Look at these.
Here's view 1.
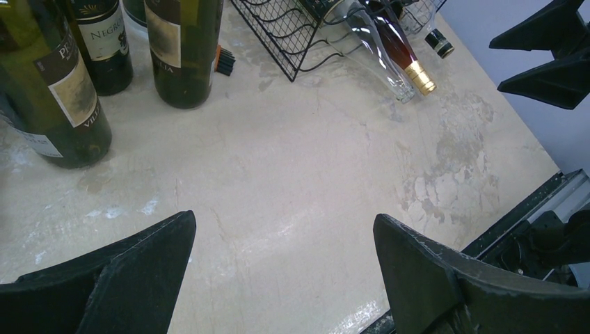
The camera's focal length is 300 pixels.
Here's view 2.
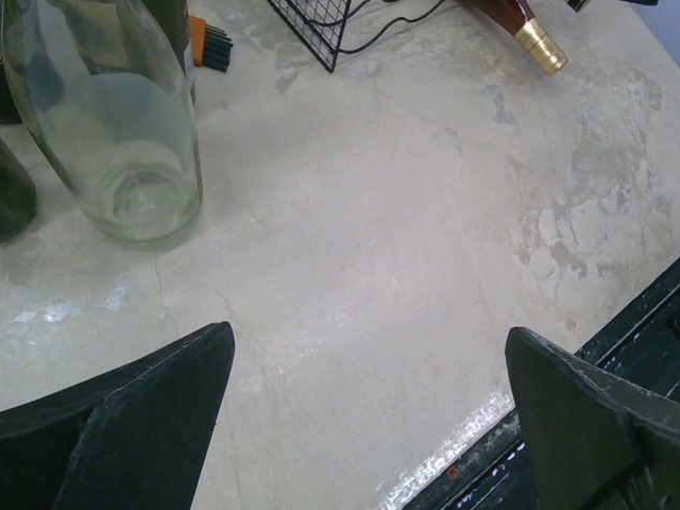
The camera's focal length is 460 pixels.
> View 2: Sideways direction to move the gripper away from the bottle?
right
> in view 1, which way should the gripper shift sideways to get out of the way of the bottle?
right
